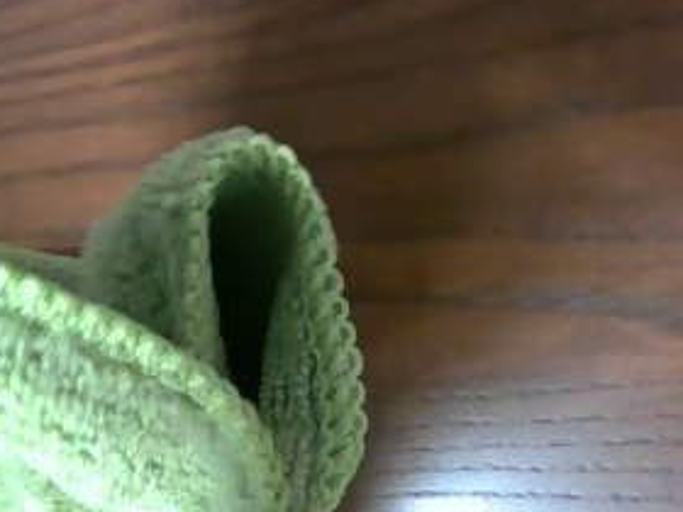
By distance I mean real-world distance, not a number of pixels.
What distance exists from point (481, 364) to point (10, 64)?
0.469 feet

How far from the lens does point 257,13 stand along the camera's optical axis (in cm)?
18.2

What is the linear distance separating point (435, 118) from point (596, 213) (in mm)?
38

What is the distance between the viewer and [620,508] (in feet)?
0.548

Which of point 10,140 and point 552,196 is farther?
point 10,140

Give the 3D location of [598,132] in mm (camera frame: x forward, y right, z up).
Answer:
(162, 49, 24)

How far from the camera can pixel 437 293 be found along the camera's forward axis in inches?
6.88

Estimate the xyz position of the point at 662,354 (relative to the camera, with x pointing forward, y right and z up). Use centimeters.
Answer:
(16.2, 6.2, -2.0)

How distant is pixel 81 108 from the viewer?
0.200 meters

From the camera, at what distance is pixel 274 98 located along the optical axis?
182 millimetres

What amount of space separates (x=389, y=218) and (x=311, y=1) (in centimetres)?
5.1

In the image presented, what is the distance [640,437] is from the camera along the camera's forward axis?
0.165 metres

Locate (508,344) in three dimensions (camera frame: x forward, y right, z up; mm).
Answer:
(171, 35, -19)

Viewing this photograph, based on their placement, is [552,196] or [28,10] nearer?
[552,196]

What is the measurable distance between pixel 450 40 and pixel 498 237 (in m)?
0.042

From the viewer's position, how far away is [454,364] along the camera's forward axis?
0.175 metres

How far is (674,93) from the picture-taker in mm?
157

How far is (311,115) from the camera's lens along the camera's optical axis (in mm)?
180

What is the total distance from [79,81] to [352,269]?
0.282ft

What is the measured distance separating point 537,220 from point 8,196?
13.8cm

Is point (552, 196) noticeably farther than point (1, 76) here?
No
